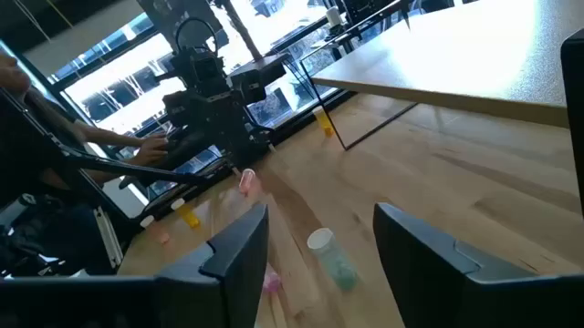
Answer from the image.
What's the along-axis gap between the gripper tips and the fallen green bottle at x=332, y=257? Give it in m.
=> Still 0.140 meters.
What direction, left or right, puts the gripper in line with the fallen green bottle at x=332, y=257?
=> It's right for the fallen green bottle at x=332, y=257.
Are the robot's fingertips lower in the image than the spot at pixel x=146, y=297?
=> No.
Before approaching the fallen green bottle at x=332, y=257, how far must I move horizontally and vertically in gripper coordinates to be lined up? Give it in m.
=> You'd move 0.022 meters to the right and 0.128 meters down.
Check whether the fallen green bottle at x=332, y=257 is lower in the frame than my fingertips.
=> Yes.
